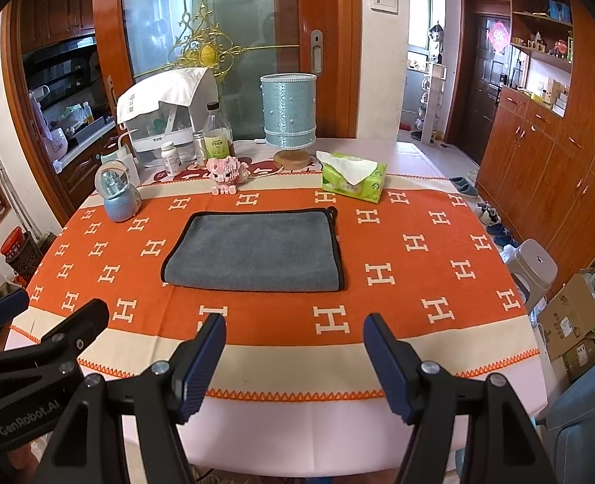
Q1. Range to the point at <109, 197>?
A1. 47.5 centimeters.

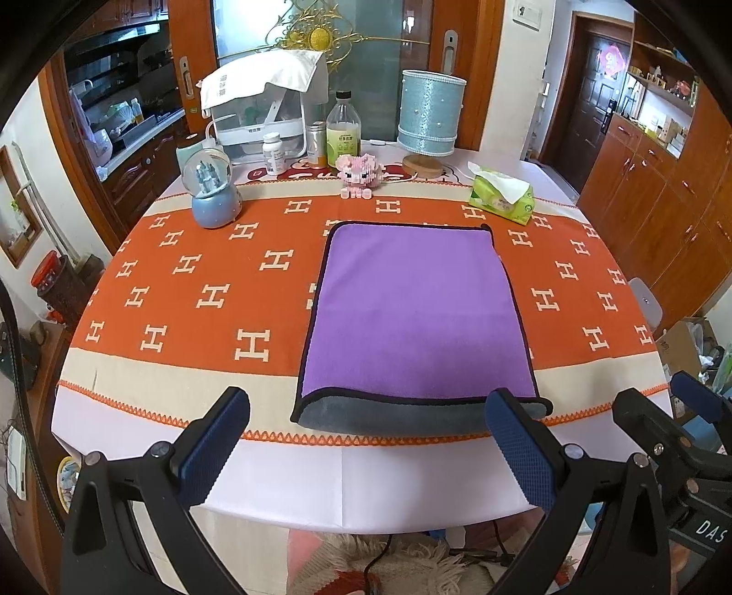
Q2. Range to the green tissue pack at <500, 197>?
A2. 46.8 centimeters.

